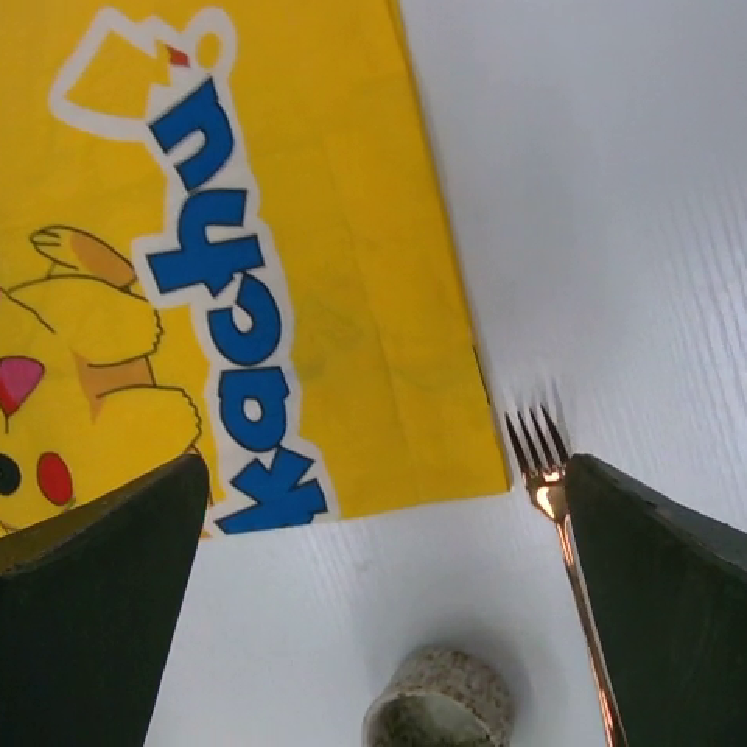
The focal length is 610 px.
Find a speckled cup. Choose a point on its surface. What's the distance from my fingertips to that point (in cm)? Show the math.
Where the fingertips would meet: pixel (384, 461), depth ≈ 14.9 cm
Speckled cup: pixel (411, 716), depth ≈ 32.2 cm
Ahead = object depth − fingertip depth = 32.2 − 14.9 = 17.3 cm
Right of the fingertips ≈ 1.0 cm
Down from the fingertips ≈ 16.0 cm
Straight-line distance = √(ahead² + right² + down²) = √(17.3² + 1.0² + 16.0²) = 23.6 cm
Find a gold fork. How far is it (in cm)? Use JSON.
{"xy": [543, 462], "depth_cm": 27.9}
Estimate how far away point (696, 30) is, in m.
0.23
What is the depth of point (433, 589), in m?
0.31
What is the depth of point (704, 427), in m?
0.25
